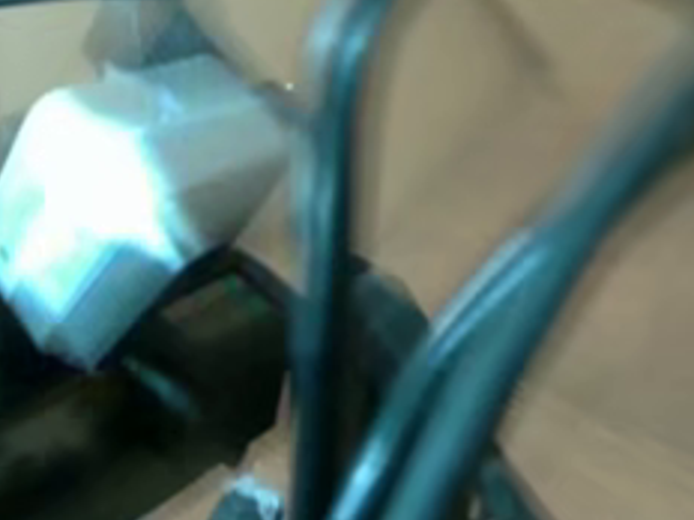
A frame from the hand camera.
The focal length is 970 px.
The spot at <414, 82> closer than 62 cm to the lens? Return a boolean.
false
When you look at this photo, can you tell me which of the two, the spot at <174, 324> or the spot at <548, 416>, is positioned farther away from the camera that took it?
the spot at <548, 416>
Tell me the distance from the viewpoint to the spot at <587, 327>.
73.6 cm
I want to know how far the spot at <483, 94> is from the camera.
120.8 cm
